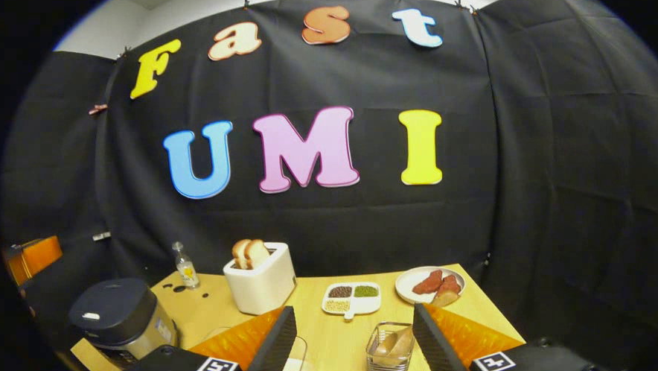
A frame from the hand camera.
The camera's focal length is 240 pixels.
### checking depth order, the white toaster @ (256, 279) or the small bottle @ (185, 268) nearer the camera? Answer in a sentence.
The white toaster @ (256, 279) and the small bottle @ (185, 268) differ in depth, and the closer of them is the white toaster.

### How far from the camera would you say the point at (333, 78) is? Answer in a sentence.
The point at (333, 78) lies at roughly 812 millimetres from the camera.

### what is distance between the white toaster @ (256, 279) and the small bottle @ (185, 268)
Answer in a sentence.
The real-world distance between the white toaster @ (256, 279) and the small bottle @ (185, 268) is approximately 352 millimetres.

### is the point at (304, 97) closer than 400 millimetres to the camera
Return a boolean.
false

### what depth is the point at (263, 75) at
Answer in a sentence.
The image puts the point at (263, 75) at a depth of 809 millimetres.

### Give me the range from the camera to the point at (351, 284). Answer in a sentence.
From the lens, the point at (351, 284) is about 667 millimetres away.

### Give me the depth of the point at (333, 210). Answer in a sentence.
Along the camera's viewing axis, the point at (333, 210) is 846 millimetres out.

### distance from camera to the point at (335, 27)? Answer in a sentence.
The camera's distance to the point at (335, 27) comes out to 801 millimetres.

